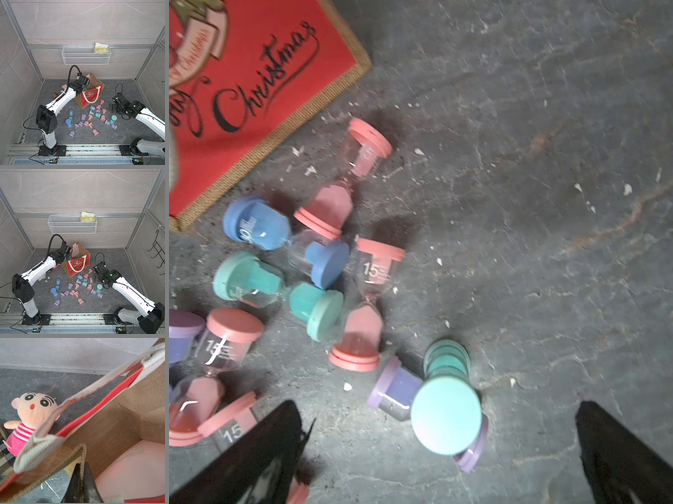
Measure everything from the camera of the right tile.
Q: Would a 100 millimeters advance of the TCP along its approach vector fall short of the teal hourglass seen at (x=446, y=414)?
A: no
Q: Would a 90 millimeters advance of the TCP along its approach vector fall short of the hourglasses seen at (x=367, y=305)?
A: yes
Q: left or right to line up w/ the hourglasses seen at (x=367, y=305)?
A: left
